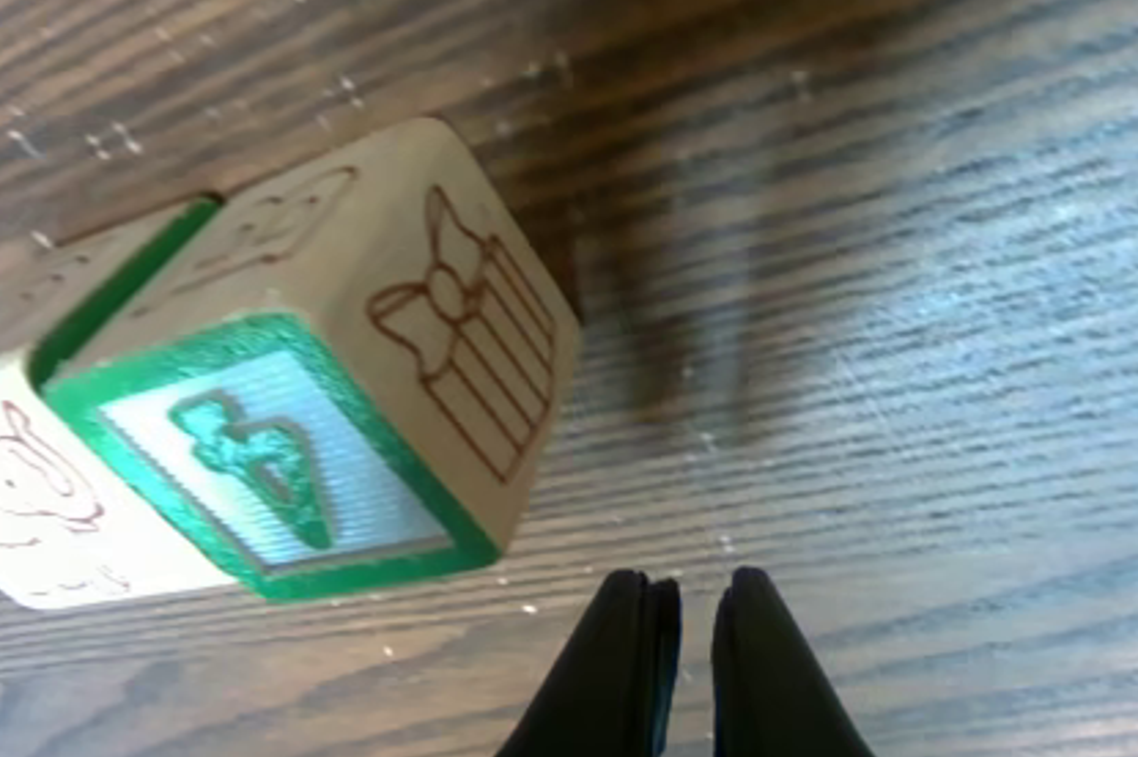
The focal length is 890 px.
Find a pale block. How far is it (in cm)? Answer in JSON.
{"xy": [316, 388], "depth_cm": 6.7}
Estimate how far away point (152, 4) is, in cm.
8.3
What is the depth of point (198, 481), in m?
0.07
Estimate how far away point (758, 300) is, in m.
0.09
